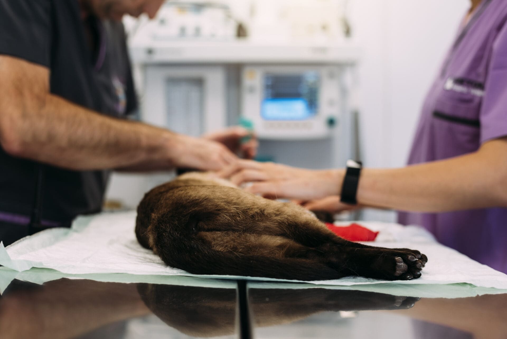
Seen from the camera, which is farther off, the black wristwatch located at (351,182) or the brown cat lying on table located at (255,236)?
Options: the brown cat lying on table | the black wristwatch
the black wristwatch
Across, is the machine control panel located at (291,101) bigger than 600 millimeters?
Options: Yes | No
No
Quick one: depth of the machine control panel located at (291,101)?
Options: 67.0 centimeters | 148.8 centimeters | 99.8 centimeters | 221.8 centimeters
148.8 centimeters
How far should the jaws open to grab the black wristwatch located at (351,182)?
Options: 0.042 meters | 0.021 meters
0.021 meters
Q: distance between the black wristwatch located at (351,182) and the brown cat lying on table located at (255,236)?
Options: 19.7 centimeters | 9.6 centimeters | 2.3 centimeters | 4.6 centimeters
19.7 centimeters
